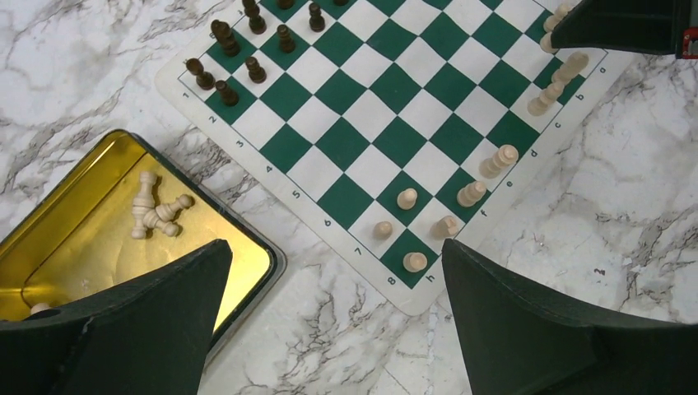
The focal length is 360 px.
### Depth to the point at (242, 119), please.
Around 33.2 centimeters.

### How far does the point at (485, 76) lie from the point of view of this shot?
Around 33.7 centimeters.

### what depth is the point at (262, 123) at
Around 33.1 centimeters.

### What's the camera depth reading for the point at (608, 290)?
Around 30.0 centimeters.

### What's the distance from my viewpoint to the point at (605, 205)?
Around 31.4 centimeters.

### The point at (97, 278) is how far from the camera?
Around 30.4 centimeters.

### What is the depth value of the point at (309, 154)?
Around 32.4 centimeters.

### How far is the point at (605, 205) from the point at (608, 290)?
Around 7.4 centimeters.

